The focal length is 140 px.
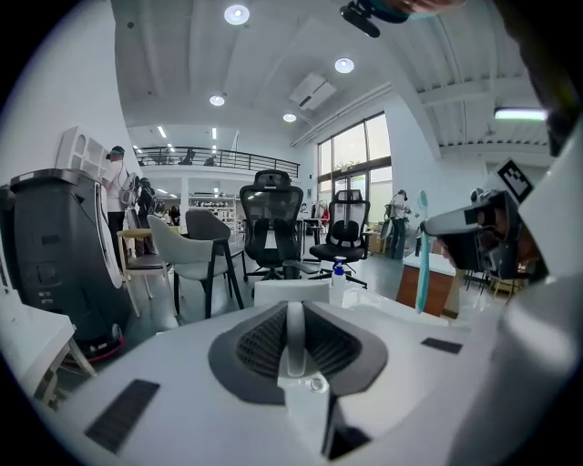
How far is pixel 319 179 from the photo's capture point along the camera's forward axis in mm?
5752

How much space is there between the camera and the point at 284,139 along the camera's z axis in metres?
5.915

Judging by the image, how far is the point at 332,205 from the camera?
171.2cm

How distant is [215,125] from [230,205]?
11.662ft

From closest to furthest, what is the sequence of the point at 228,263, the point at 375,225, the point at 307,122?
the point at 228,263, the point at 375,225, the point at 307,122

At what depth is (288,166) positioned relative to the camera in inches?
249.49

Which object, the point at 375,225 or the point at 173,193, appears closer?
the point at 375,225

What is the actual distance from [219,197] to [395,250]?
617.5 centimetres

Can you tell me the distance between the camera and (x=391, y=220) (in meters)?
2.444

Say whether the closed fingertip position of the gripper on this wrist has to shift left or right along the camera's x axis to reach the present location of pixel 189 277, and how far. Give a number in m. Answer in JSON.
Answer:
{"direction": "left", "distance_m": 0.606}

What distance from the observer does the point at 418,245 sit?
3.264ft

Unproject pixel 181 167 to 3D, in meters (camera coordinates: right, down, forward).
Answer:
(-4.325, -2.575, 4.222)

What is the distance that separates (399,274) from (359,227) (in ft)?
3.796

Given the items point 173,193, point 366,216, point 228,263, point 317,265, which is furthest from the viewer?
point 173,193

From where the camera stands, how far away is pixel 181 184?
4366 mm

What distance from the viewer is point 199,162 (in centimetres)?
480.7

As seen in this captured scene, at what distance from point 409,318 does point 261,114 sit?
7432 mm

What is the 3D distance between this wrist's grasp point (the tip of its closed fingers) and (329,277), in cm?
156.3

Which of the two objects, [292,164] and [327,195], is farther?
[292,164]

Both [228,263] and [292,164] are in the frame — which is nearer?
[228,263]

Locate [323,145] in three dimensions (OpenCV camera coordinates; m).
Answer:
(1.409, -3.980, 5.478)

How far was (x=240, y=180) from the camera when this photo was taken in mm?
5550

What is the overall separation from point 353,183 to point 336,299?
501.1 centimetres

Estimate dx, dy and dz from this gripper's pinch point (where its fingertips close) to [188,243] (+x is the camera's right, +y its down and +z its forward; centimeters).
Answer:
(-54.0, -0.3, 49.4)

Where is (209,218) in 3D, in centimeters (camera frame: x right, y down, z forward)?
(-64.6, -11.4, 97.0)

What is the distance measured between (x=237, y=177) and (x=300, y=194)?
5379 mm

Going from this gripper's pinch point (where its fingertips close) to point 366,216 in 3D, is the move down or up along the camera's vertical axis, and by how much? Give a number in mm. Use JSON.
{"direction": "up", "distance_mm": 260}
